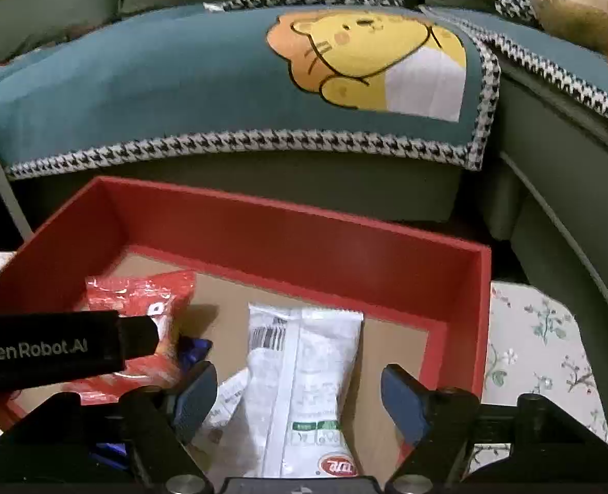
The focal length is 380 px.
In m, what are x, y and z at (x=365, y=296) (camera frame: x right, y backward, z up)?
(0.040, -0.249, -0.032)

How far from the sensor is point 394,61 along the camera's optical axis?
1.272 ft

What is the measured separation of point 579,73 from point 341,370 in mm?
394

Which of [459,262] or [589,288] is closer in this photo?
[459,262]

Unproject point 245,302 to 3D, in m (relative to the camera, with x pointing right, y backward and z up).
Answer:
(-0.040, -0.260, -0.038)

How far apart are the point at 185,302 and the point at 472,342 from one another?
0.161 metres

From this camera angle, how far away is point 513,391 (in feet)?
0.653

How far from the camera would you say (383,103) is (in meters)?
0.416

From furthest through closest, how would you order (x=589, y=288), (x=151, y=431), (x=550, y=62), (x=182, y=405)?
(x=550, y=62) → (x=589, y=288) → (x=182, y=405) → (x=151, y=431)

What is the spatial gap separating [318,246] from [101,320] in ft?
0.494

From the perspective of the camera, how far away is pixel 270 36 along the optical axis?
0.392 meters

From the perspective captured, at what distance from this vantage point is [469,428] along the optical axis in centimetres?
7.4

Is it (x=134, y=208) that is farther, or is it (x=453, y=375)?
(x=134, y=208)

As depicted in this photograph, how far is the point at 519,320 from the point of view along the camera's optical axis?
23.9 cm

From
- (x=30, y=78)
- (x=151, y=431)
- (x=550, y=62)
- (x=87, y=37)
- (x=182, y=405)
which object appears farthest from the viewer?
(x=87, y=37)

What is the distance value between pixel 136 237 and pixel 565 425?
0.317 m

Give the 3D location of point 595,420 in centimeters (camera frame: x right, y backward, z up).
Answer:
(18.8, -17.4, -10.5)

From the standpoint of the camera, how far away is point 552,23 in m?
0.458

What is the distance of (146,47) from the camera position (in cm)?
40.2

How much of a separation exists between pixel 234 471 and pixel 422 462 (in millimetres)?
116

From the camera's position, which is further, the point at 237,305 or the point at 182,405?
the point at 237,305

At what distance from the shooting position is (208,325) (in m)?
0.246

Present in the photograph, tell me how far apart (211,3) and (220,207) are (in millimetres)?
686
